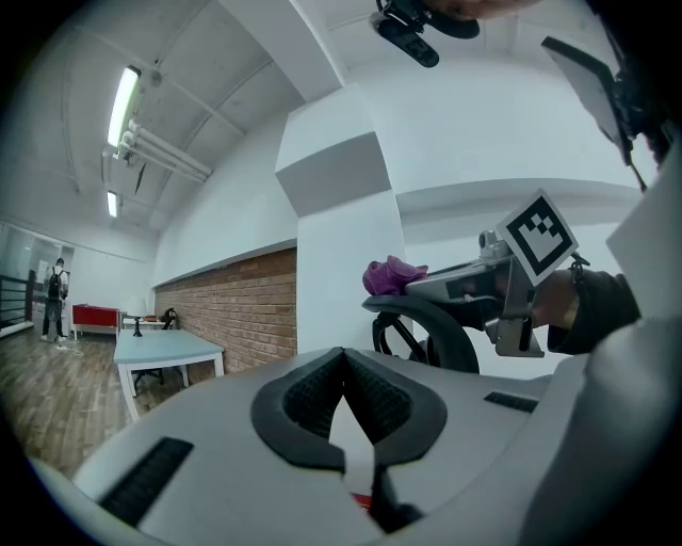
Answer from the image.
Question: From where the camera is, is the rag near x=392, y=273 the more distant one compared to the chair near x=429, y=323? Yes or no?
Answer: yes

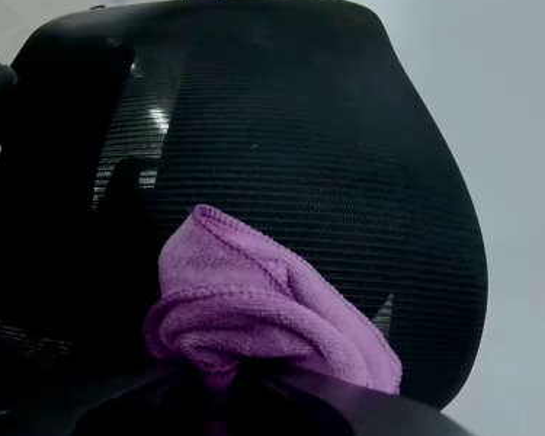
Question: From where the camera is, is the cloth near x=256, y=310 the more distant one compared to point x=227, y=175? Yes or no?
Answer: no

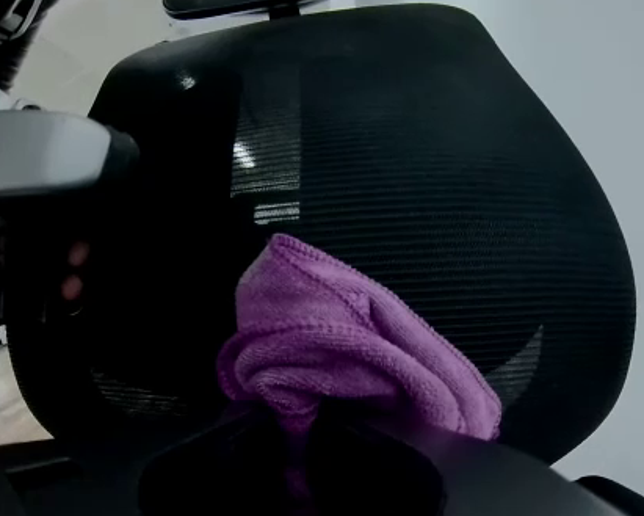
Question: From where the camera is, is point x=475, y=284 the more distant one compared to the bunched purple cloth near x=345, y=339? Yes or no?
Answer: yes

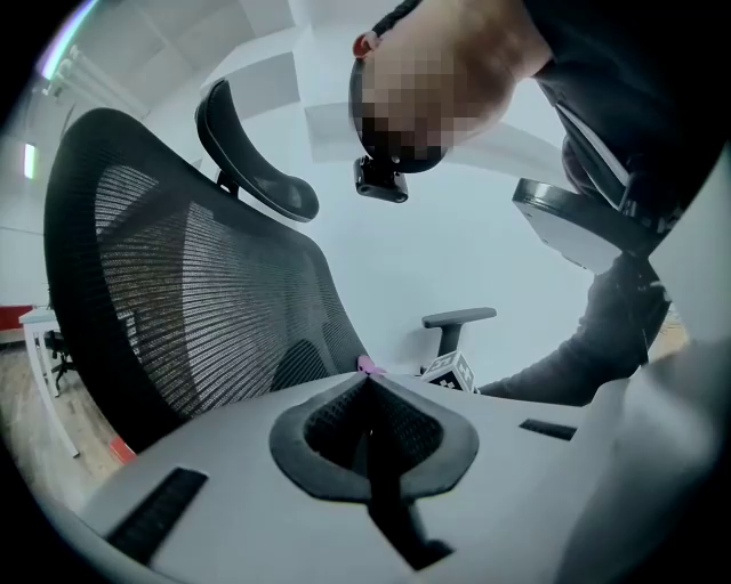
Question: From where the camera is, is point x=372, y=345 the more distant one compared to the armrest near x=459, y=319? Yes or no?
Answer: yes

